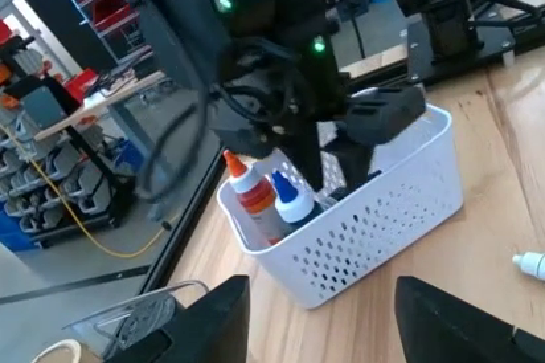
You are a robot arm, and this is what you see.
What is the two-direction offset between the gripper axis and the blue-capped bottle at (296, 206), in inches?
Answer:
Left by 0.1 in and down by 2.6 in
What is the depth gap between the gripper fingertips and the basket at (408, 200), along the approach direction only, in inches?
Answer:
Roughly 8.9 in
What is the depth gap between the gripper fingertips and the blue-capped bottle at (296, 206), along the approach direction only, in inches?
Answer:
Roughly 11.3 in
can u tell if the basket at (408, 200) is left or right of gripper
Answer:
Right
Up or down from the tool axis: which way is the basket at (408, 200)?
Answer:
Down
